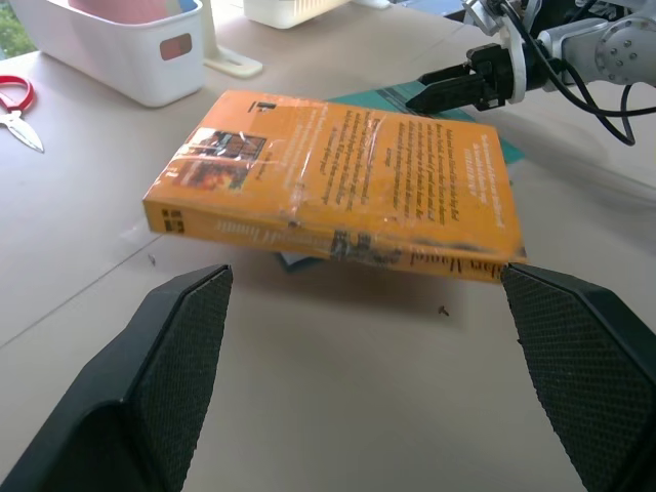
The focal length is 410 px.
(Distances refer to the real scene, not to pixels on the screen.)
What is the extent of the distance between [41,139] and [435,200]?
0.36 m

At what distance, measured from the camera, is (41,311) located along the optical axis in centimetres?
26.3

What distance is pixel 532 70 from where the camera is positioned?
0.39 meters

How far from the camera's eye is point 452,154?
29.7 cm

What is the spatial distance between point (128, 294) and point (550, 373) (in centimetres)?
26.9

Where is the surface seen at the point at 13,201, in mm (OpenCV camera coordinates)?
(-254, -38, 321)

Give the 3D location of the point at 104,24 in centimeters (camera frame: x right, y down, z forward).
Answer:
(-20.7, -20.7, 36.7)

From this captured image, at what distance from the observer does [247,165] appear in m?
0.27

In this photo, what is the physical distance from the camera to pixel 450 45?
2.002ft

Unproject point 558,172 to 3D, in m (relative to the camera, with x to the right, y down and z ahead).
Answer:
(0.237, -0.078, 0.413)

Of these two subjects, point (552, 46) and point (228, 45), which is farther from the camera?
point (228, 45)

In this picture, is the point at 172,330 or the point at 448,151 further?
the point at 448,151

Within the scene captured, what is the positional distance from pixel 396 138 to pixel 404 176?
1.71 inches

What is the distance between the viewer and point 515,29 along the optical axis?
0.39 metres

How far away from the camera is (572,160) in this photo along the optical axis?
428mm

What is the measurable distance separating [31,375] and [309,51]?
48.5 centimetres

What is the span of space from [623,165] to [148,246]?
0.48 m

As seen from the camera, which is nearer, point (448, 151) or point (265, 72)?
point (448, 151)

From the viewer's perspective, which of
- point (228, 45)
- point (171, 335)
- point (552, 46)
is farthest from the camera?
point (228, 45)

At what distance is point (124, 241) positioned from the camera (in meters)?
0.31

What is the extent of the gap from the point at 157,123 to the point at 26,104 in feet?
0.44

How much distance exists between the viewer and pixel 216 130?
0.971 feet

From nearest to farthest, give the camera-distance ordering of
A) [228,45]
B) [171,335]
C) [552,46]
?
[171,335] < [552,46] < [228,45]
